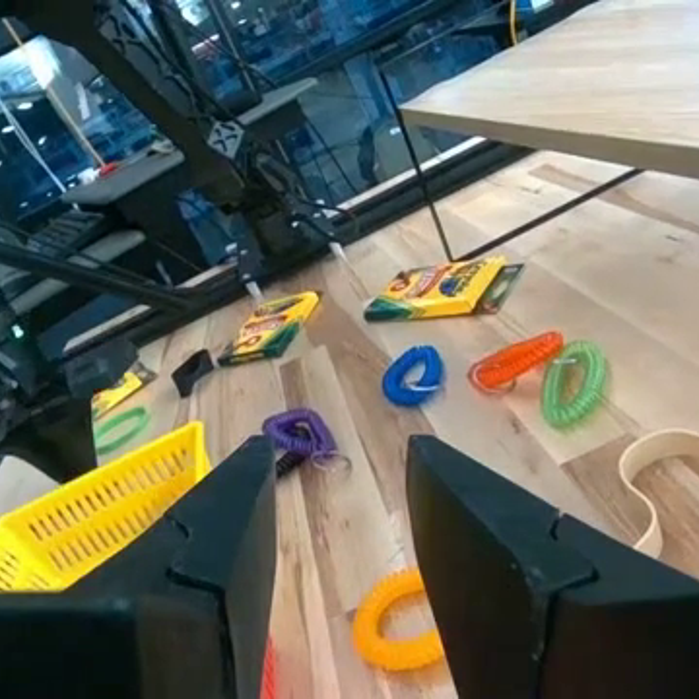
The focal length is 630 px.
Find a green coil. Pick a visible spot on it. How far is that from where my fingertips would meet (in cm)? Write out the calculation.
Where the fingertips would meet: at (359, 459), depth ~ 10.9 cm
Green coil: at (571, 410), depth ~ 32.6 cm
Forward = object depth - fingertip depth = 32.6 - 10.9 = 21.7 cm
Right of the fingertips ~ 13.1 cm
Down from the fingertips ~ 1.2 cm
Distance = sqrt(forward**2 + right**2 + down**2) = sqrt(21.7**2 + 13.1**2 + 1.2**2) = 25.4 cm
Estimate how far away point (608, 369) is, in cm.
34.9
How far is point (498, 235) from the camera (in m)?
0.566
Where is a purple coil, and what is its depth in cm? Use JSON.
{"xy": [299, 433], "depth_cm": 42.0}
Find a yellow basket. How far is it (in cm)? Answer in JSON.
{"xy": [53, 540], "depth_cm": 40.4}
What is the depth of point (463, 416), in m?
0.373
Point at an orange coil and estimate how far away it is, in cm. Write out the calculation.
Pixel: (498, 369)
Edge pixels: (471, 383), (562, 338)
Span in pixels = sqrt((562 - 471)**2 + (383 - 338)**2) = 102 px
Physical span ~ 5.9 cm
Depth = focal length * physical span / span in pixels = 630 * 5.9 / 102 = 36.4 cm
